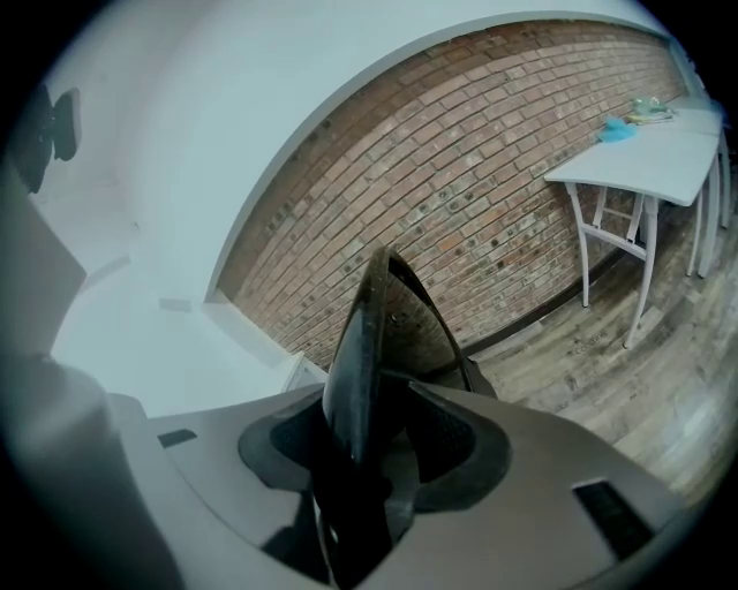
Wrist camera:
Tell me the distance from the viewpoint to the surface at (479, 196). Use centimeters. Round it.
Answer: Close to 56 centimeters.
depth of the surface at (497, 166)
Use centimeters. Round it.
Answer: Approximately 49 centimeters.
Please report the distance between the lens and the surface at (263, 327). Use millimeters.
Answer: 1106 millimeters, roughly.
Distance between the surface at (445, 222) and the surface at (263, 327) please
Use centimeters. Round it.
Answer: I get 128 centimeters.
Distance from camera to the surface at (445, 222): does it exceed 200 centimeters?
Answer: No.
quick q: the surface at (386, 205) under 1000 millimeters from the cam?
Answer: Yes.
